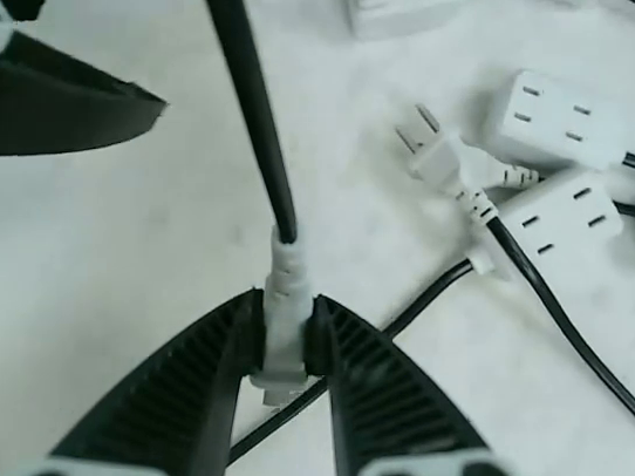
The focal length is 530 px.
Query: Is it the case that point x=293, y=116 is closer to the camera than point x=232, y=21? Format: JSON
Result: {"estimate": false}
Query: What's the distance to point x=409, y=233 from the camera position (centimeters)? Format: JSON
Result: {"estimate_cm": 23.3}
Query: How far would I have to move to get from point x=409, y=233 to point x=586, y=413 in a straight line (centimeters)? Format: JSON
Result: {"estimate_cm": 9.9}
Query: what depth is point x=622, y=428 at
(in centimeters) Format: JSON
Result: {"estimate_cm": 21.8}
